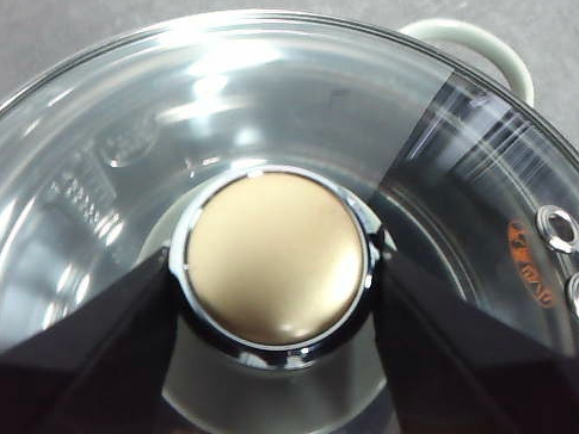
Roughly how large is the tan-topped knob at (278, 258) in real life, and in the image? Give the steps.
Real size ~ 3.6 cm
Endpoints: (186, 258), (364, 258)
Apparent size = 364 - 186 = 178 px
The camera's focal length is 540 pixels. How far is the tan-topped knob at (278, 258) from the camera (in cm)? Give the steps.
Depth = focal length * real size / apparent size = 540 * 3.6 / 178 = 10.9 cm
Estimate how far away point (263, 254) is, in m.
0.109
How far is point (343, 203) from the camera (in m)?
0.115
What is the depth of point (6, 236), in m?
0.194
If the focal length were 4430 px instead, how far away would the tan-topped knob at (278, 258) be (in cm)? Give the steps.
Depth = focal length * real size / apparent size = 4430 * 3.6 / 178 = 89.6 cm
